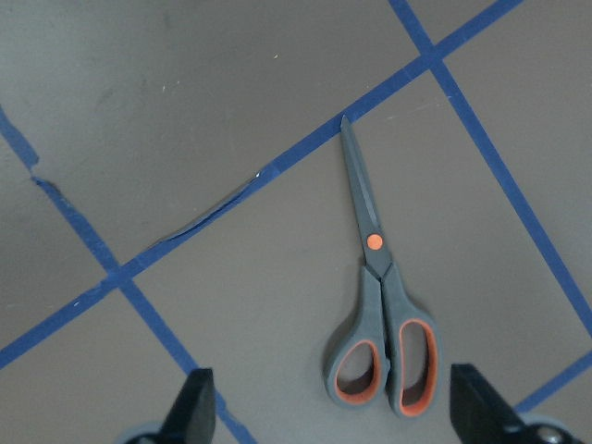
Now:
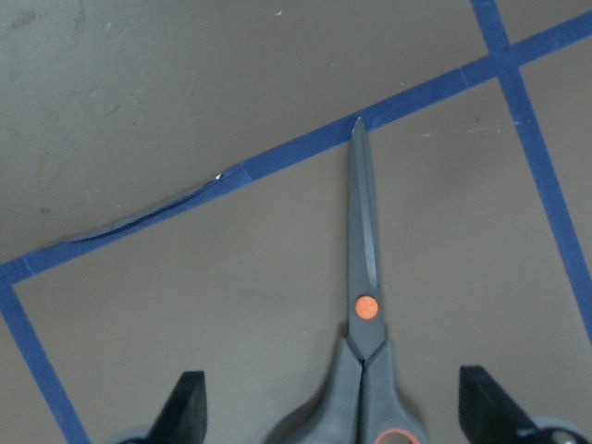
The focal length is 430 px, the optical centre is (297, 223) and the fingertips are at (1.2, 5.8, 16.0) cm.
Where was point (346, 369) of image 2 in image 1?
[370, 286]
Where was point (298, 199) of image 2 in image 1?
[313, 178]
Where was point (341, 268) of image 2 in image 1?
[352, 219]
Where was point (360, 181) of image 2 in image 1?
[353, 158]
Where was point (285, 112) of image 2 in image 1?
[293, 122]
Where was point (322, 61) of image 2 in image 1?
[311, 82]
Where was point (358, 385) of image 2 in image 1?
[380, 295]
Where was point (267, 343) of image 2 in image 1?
[312, 281]
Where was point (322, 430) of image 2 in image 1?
[362, 330]
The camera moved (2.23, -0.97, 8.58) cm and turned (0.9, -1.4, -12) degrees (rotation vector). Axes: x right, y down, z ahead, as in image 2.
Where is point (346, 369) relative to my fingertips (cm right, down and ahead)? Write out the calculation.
Match in image 1: (370, 286)
Lens distortion: small
Corrected for the turn = (370, 286) rotated by (-0.9, 1.4, 12) degrees = (365, 308)
Parallax in y = 308 − 369 = -61 px
Pixels from centre = 308 − 223 = 85 px
Depth = (focal length × move down − pixels from centre × move ahead) / parallax = (430 × (-0.97) − 85 × 8.58) / (-61) = (-417.1 − 729.3) / (-61) = -1146.4 / (-61) = 18.8 cm
Right of the camera = (x − centre x) × depth / focal length = (346 − 297) × 18.8 / 430 = 2.1 cm
Down from the camera = (y − centre y) × depth / focal length = (369 − 223) × 18.8 / 430 = 6.4 cm
Offset = (right, down, depth) − fingertips = (2.1, 6.4, 18.8) − (1.2, 5.8, 16.0) = (0.9, 0.6, 2.8) cm
Between the fingers? no
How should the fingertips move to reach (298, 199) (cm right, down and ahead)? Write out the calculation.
Match in image 1: (313, 178)
Lens distortion: small
Corrected for the turn = (313, 178) rotated by (-0.9, 1.4, 12) degrees = (332, 190)
Parallax in x = 332 − 298 = 34 px
Pixels from centre = 332 − 297 = 35 px
Depth = (focal length × move right − pixels from centre × move ahead) / parallax = (430 × 2.23 − 35 × 8.58) / 34 = (958.9 − 300.3) / 34 = 658.6 / 34 = 19.4 cm
Right of the camera = (x − centre x) × depth / focal length = (298 − 297) × 19.4 / 430 = 0.0 cm
Down from the camera = (y − centre y) × depth / focal length = (199 − 223) × 19.4 / 430 = -1.1 cm
Offset = (right, down, depth) − fingertips = (0.0, -1.1, 19.4) − (1.2, 5.8, 16.0) = (-1.2, -6.9, 3.4) cm
Between the fingers? no
